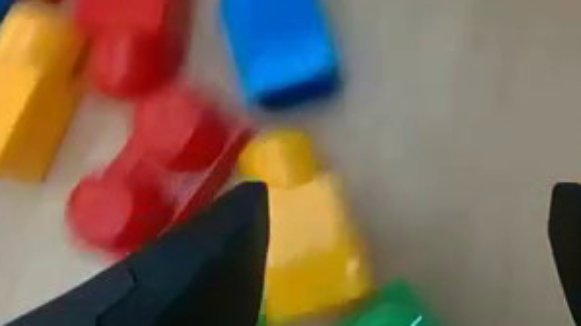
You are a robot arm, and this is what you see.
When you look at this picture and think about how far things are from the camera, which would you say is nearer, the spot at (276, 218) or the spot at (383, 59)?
spot at (276, 218)
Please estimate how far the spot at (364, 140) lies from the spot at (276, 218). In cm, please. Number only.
5.0
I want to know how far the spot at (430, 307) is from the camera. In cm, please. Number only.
21.4
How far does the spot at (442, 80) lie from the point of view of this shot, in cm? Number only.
22.3
